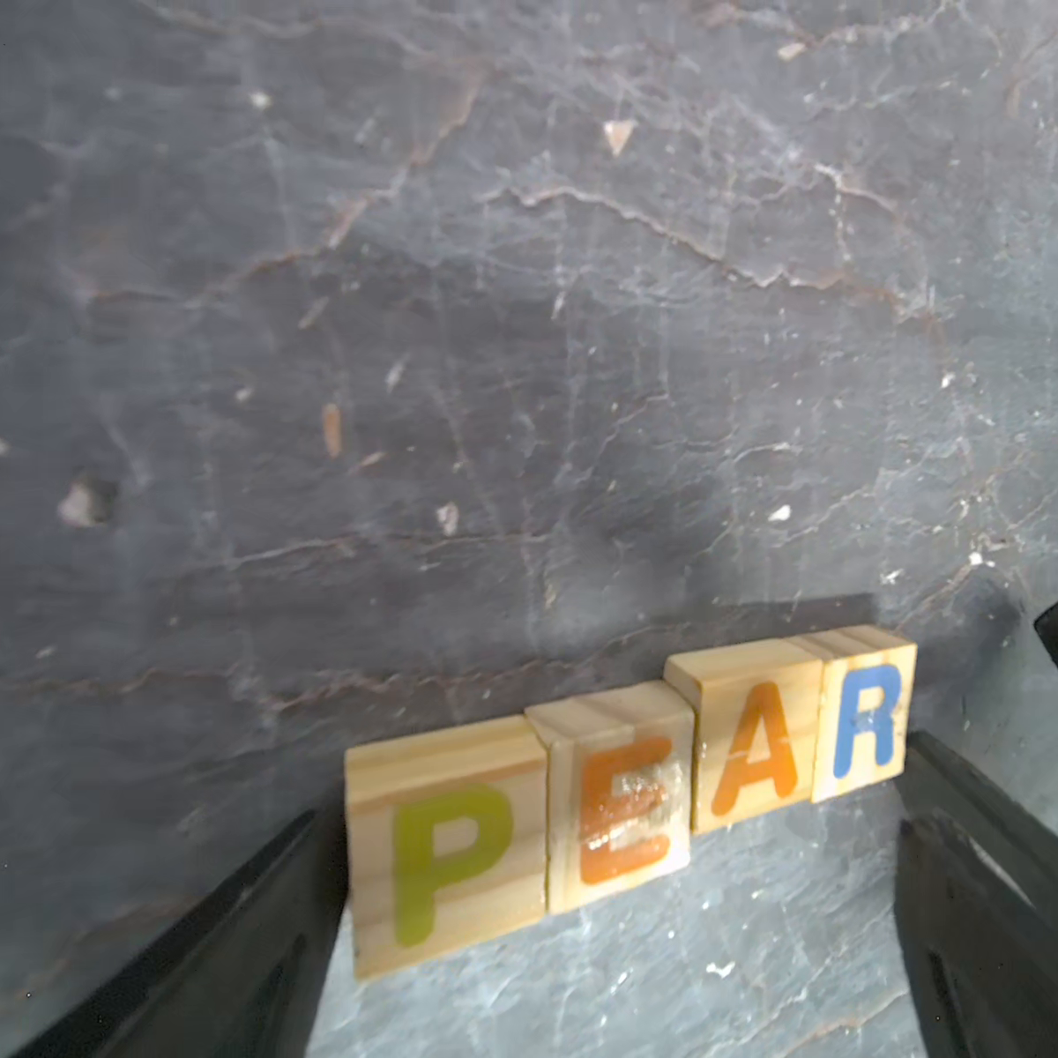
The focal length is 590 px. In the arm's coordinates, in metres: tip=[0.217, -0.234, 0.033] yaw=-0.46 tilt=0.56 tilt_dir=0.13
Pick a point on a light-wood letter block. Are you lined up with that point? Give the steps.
Light-wood letter block: at (751, 685)
Going straight down, the gripper lands at: (595, 820)
Gap right in the image ≈ 0.033 m
Gap up in the image ≈ 0.016 m
Image right, in the arm's axes = (cos(yaw), sin(yaw)) = (cos(-0.46), sin(-0.46)) = (0.896, -0.444)
Image up, in the arm's axes = (-sin(yaw), cos(yaw)) = (0.444, 0.896)
Move = gap right × image right + gap up × image up = 0.033 × (0.896, -0.444) + 0.016 × (0.444, 0.896) = (0.037, 0.000) m
Goal = tip + move = (0.217, -0.234) + (0.037, 0.000) = (0.254, -0.234) m
Length of the move = √(0.037² + 0.000²) = 0.037 m
Lined up (within 0.02 m)? 0.037 ≥ 0.02, so no
